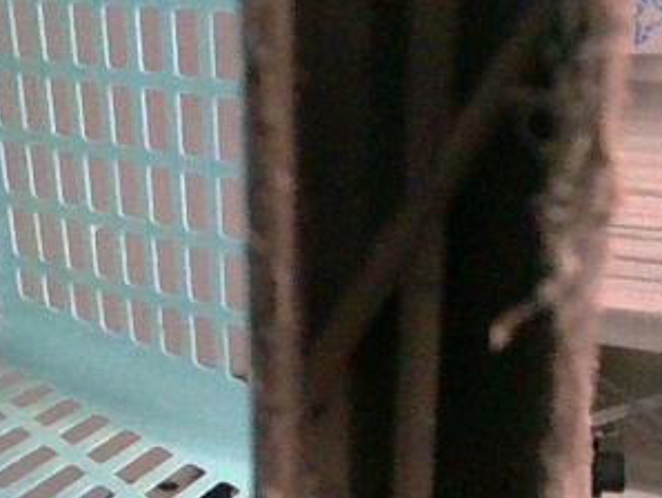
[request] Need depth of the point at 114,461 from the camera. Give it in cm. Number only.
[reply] 31.0
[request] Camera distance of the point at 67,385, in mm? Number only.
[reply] 344
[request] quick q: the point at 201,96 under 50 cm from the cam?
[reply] Yes.
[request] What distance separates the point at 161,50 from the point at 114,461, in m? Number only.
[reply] 0.143
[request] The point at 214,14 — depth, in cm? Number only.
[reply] 26.6
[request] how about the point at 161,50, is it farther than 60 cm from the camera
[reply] No.
